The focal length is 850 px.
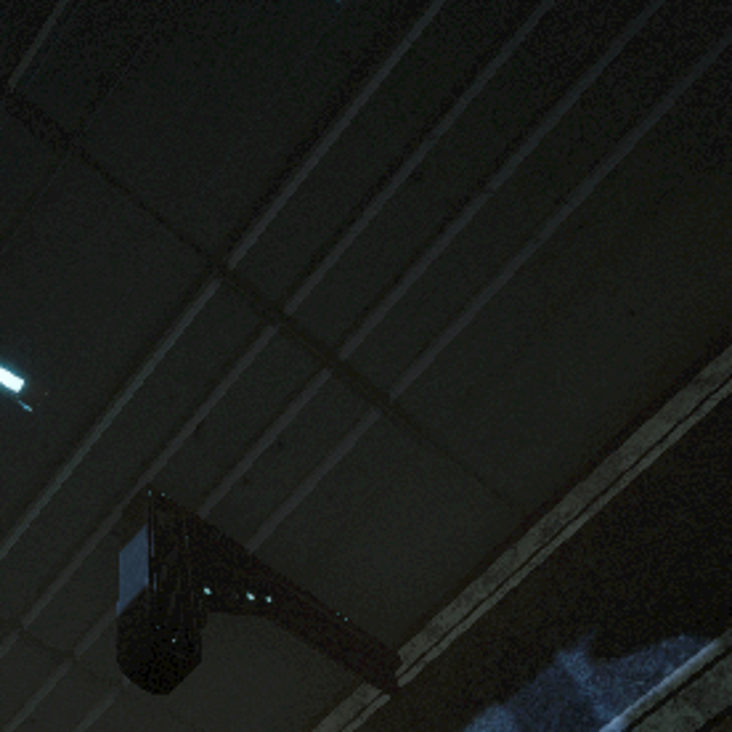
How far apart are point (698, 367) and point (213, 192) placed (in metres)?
6.97

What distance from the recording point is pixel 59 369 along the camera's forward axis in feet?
35.1

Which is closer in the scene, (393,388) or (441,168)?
(441,168)

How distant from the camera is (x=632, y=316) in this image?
40.9 feet

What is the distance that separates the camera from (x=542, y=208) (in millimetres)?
11463

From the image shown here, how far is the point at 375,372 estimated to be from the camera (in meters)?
11.6

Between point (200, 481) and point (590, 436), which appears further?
point (590, 436)

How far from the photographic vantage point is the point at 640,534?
37.6 feet

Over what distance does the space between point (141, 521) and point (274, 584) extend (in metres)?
2.48

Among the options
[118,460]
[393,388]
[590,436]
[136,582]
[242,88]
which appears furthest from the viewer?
[590,436]

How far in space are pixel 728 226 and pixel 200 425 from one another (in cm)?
707

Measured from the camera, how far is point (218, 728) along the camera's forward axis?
13.1 metres

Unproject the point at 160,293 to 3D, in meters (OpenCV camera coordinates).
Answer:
(-2.64, -0.89, 10.76)

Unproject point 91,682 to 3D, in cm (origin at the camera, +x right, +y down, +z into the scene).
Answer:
(-422, 489, 1202)

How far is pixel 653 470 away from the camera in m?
12.1

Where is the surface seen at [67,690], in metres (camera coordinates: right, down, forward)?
(-4.59, 5.02, 11.94)

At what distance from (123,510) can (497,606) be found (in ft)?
18.0

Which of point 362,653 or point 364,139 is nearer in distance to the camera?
point 364,139

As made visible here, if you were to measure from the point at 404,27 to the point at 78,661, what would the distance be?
9.53m

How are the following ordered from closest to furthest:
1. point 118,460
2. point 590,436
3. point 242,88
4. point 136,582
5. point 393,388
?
point 136,582
point 242,88
point 118,460
point 393,388
point 590,436

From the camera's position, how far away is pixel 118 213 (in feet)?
34.0

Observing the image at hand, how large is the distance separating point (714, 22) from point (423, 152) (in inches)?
132

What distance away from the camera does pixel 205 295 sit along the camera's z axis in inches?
424
